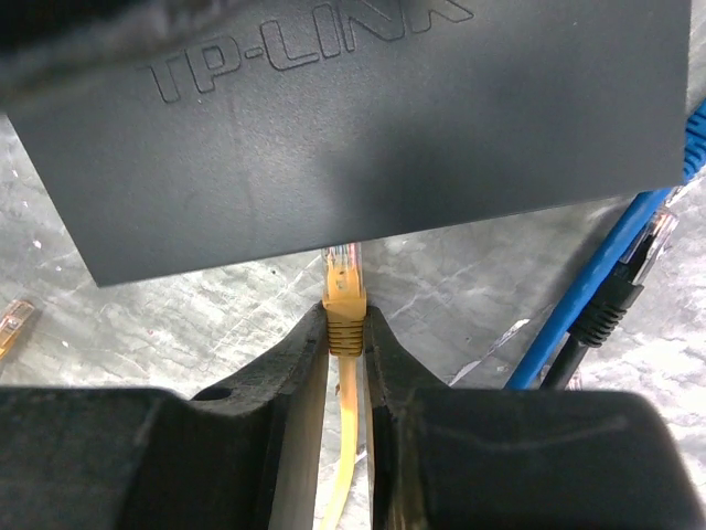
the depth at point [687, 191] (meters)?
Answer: Close to 0.12 m.
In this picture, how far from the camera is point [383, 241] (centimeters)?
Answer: 14 cm.
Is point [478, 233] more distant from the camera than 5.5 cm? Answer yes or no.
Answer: yes
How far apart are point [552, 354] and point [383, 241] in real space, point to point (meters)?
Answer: Looks like 0.07 m.
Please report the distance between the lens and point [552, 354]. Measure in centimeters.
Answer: Approximately 14 cm.
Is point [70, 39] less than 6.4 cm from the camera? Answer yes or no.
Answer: no
